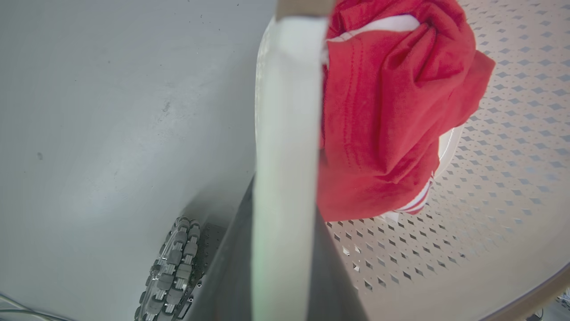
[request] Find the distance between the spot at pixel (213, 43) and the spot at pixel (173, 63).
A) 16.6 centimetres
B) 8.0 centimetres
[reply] B
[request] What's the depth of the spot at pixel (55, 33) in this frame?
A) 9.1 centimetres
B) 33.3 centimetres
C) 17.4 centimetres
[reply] B
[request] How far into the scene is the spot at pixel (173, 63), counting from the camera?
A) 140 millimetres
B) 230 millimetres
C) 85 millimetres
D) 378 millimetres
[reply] D
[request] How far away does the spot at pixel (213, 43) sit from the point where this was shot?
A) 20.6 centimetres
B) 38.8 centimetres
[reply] B
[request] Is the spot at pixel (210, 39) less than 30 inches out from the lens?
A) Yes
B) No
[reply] A
